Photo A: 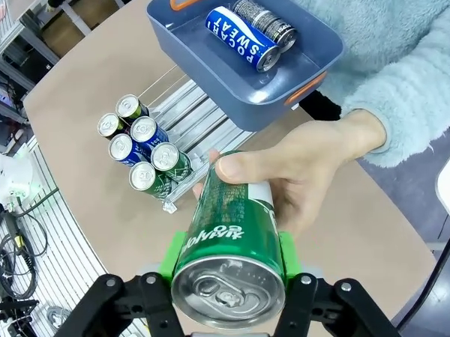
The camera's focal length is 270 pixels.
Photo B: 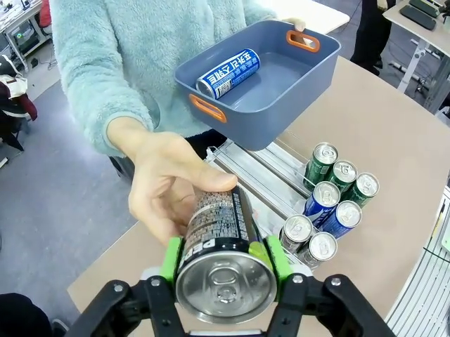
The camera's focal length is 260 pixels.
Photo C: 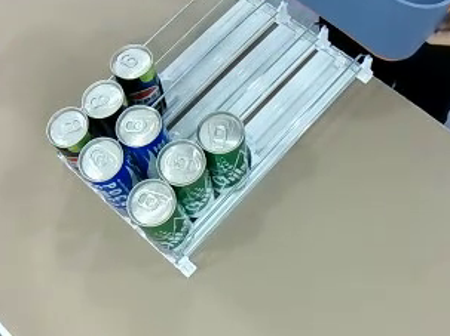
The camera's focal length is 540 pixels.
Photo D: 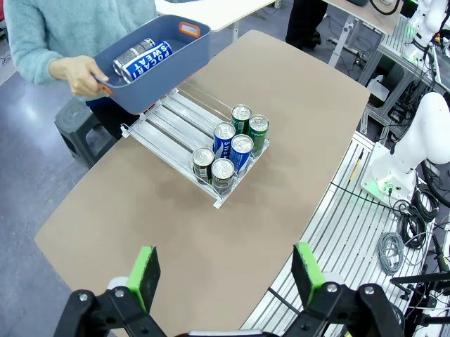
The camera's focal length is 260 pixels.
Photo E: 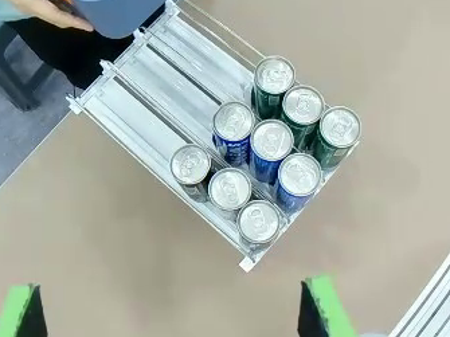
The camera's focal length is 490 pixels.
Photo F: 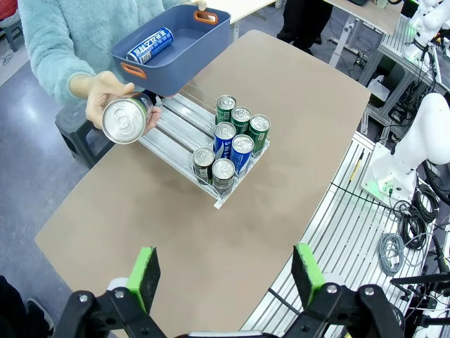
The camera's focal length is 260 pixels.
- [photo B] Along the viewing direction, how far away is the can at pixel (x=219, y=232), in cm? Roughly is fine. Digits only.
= 12
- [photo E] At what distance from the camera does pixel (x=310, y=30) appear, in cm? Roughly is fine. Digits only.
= 76
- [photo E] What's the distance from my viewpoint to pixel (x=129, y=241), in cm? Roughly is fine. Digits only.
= 70
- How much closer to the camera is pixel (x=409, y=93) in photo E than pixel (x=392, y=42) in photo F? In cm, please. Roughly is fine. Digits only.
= 66
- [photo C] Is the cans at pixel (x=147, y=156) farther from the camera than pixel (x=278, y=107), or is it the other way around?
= pixel (x=278, y=107)
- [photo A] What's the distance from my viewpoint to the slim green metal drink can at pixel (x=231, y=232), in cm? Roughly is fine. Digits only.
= 11
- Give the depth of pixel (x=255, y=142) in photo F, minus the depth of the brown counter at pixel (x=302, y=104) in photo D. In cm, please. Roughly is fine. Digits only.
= -18
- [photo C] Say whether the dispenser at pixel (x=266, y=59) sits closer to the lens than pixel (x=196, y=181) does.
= no
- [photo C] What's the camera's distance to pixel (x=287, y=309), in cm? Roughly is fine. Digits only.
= 62
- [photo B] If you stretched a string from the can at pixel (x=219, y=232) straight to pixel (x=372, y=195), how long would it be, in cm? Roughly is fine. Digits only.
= 42
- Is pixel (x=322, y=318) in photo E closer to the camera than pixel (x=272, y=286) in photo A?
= no
